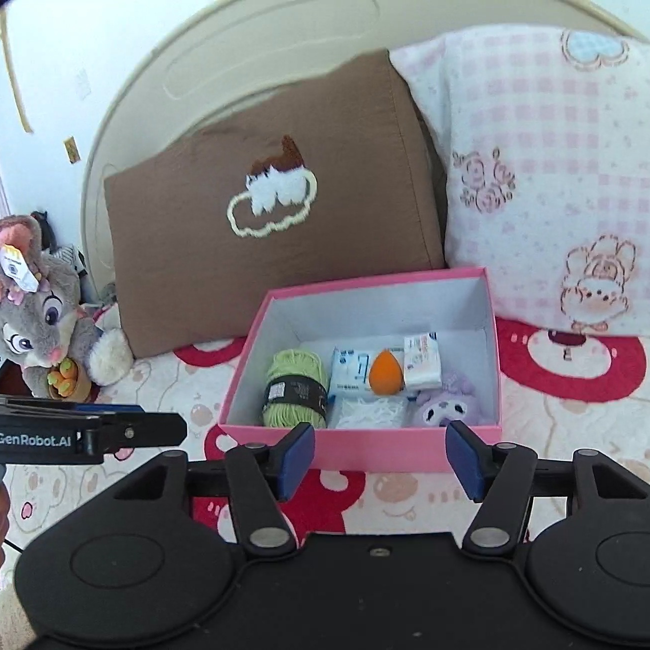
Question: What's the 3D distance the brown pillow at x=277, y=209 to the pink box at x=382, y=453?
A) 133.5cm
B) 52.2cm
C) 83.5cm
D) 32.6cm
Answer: D

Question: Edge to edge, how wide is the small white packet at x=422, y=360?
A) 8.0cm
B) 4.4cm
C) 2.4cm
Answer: B

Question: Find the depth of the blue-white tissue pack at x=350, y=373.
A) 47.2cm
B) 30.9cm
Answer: A

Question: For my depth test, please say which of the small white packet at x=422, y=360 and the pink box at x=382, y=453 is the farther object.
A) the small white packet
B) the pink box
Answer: A

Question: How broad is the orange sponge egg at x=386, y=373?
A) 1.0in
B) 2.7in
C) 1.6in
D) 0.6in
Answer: C

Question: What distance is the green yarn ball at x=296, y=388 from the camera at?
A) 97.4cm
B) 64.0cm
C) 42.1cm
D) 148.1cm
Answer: C

